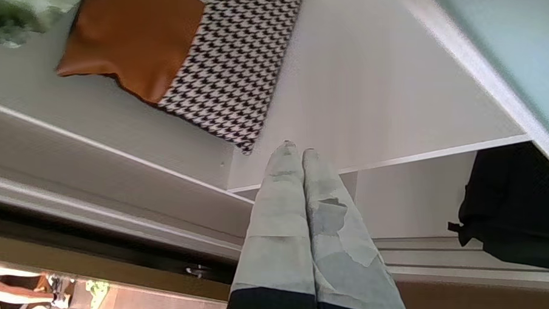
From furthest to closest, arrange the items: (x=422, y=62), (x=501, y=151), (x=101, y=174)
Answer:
1. (x=501, y=151)
2. (x=101, y=174)
3. (x=422, y=62)

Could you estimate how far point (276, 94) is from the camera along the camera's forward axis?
0.856 metres

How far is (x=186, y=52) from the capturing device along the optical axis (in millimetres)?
693

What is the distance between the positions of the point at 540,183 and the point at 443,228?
0.812 feet

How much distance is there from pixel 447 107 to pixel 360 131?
14.3cm

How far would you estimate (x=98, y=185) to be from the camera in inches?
27.81

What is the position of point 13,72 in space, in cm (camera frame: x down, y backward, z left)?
(-13.3, -62.6, 42.3)

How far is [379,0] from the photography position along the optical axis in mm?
734

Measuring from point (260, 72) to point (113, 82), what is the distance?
11.06 inches

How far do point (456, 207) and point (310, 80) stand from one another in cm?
47.6

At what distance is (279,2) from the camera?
821 millimetres

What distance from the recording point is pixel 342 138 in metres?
0.667

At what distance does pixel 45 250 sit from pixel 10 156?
0.214 m

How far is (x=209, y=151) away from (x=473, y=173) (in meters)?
0.591

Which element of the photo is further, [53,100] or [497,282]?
[497,282]

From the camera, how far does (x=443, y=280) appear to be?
2.966 ft

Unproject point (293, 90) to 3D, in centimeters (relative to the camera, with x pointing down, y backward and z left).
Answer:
(-13.0, -82.3, -3.9)

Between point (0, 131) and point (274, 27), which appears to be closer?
point (0, 131)

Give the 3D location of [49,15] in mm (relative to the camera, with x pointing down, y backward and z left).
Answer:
(-216, -612, 352)

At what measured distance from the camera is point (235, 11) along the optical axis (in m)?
0.753

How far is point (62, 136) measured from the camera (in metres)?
0.677

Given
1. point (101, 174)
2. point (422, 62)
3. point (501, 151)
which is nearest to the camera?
point (422, 62)
